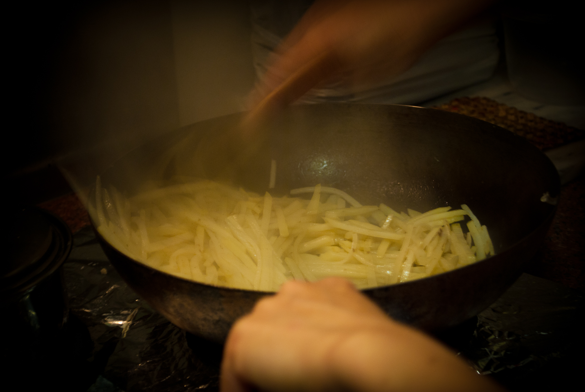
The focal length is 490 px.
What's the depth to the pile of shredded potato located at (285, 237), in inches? 15.6 in
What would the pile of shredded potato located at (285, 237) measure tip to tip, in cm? 30.7 cm
